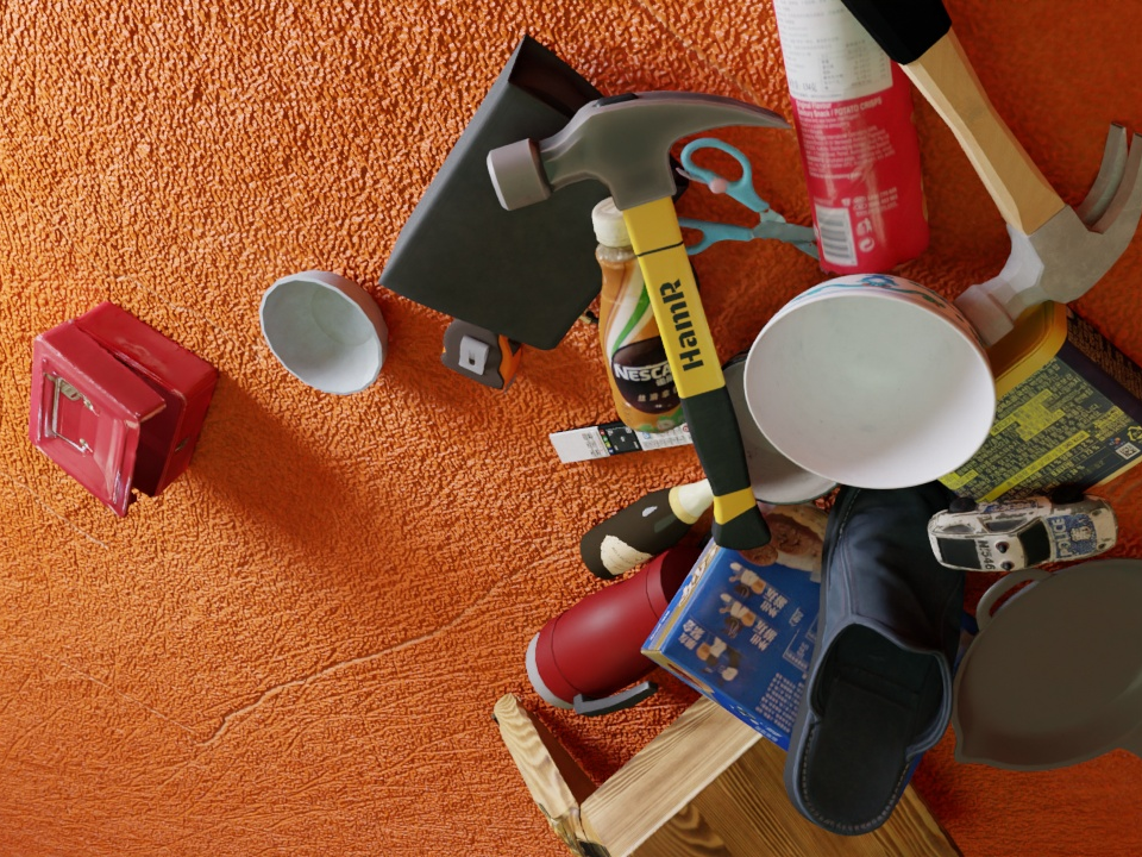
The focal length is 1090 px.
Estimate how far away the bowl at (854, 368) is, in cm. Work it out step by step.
Edges: (743, 381), (993, 381)
Physical span across the view ≈ 15.1 cm
Apparent span = 993 − 743 = 250 px
Distance = focal length × physical span ÷ apparent span = 1090 × 15.1 ÷ 250 = 65.8 cm
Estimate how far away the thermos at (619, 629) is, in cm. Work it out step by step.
Edges: (525, 655), (699, 555)
Physical span across the view ≈ 16.9 cm
Apparent span = √((699 − 525)² + (655 − 555)²) = 201 px
Distance = focal length × physical span ÷ apparent span = 1090 × 16.9 ÷ 201 = 91.6 cm
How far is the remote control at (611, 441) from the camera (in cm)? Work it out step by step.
Edges: (554, 448), (687, 428)
Physical span across the view ≈ 10.5 cm
Apparent span = √((687 − 554)² + (448 − 428)²) = 134 px
Distance = focal length × physical span ÷ apparent span = 1090 × 10.5 ÷ 134 = 85.4 cm
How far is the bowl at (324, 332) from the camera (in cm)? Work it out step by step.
Edges: (262, 332), (387, 332)
Physical span across the view ≈ 9.9 cm
Apparent span = 387 − 262 = 125 px
Distance = focal length × physical span ÷ apparent span = 1090 × 9.9 ÷ 125 = 86.3 cm
